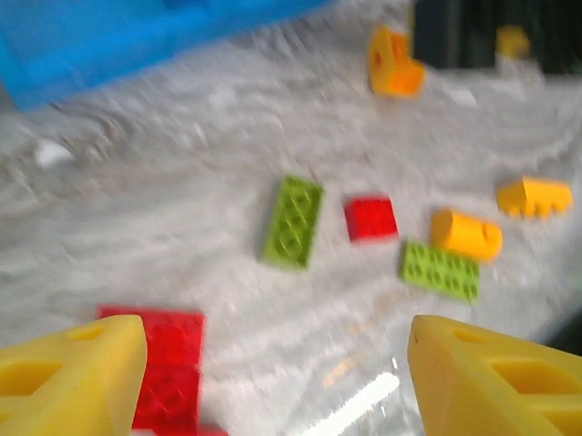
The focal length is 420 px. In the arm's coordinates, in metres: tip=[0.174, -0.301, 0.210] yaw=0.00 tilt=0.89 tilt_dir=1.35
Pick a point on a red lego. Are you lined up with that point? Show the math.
Red lego: at (369, 216)
Where the gripper would land if it went straight down: (200, 354)
Error right in the picture ≈ 0.118 m
Error up in the picture ≈ 0.096 m
Picture right, in the arm's axes = (cos(yaw), sin(yaw)) = (cos(0.00), sin(0.00)) = (1.000, 0.000)
Picture up, in the arm's axes = (-sin(yaw), cos(yaw)) = (0.000, 1.000)
Move = error right × picture right + error up × picture up = 0.118 × (1.000, 0.000) + 0.096 × (0.000, 1.000) = (0.118, 0.096) m
Goal = tip + move = (0.174, -0.301) + (0.118, 0.096) = (0.292, -0.205) m
Length of the move = √(0.118² + 0.096²) = 0.152 m
Lined up (within 0.02 m)? 0.152 ≥ 0.02, so no
